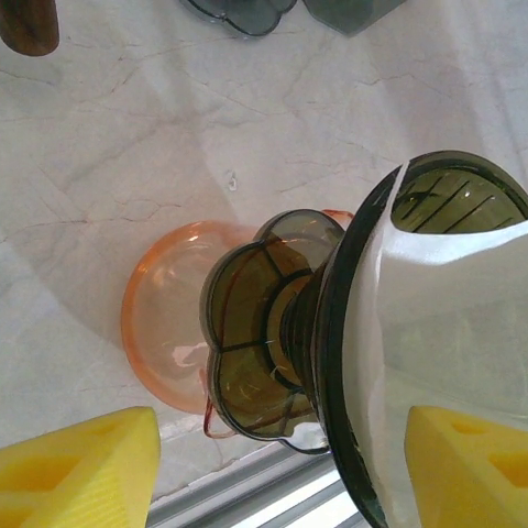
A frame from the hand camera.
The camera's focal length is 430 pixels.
Left of the end effector or right of it, where's the orange cup? Answer: left
What's the distance to the orange cup from the camera position (centimeters)? No need to be exact. Answer: 23 cm
